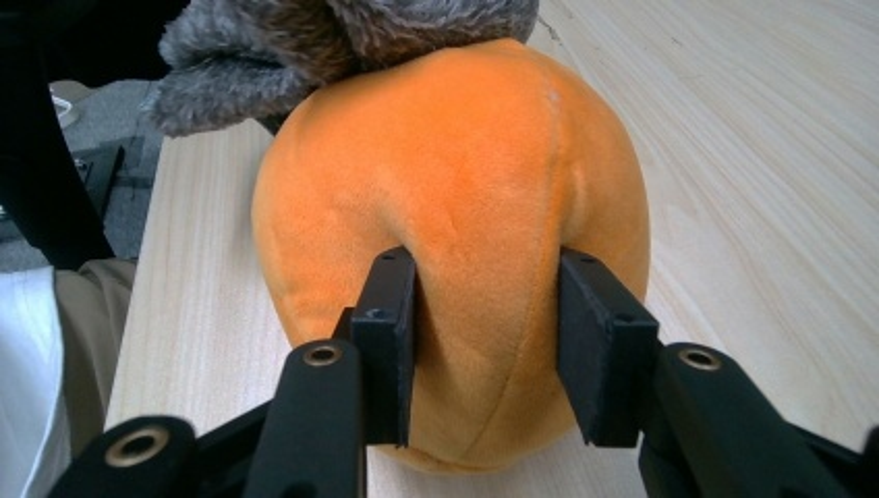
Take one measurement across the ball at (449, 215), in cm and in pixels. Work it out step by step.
Actual size ≈ 9.4 cm
Edges: (403, 64), (523, 452)
Apparent size = √((523 − 403)² + (452 − 64)²) = 406 px
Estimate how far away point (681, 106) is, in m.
0.271
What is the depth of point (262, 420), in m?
0.064
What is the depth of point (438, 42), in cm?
12.0
